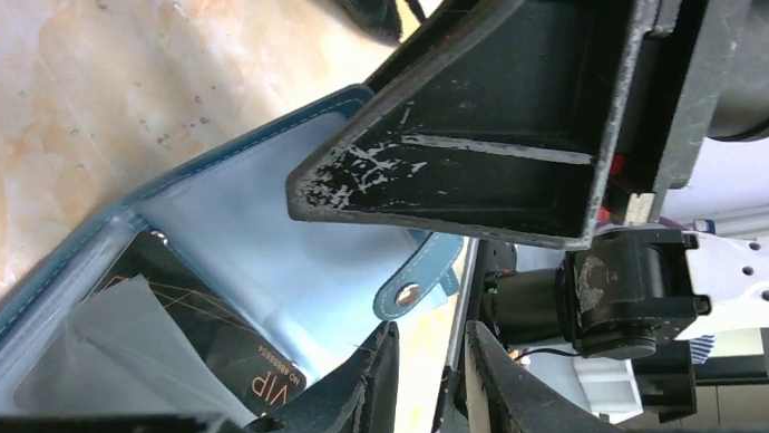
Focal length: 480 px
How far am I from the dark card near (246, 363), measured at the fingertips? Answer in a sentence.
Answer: I'd put it at 72 millimeters.
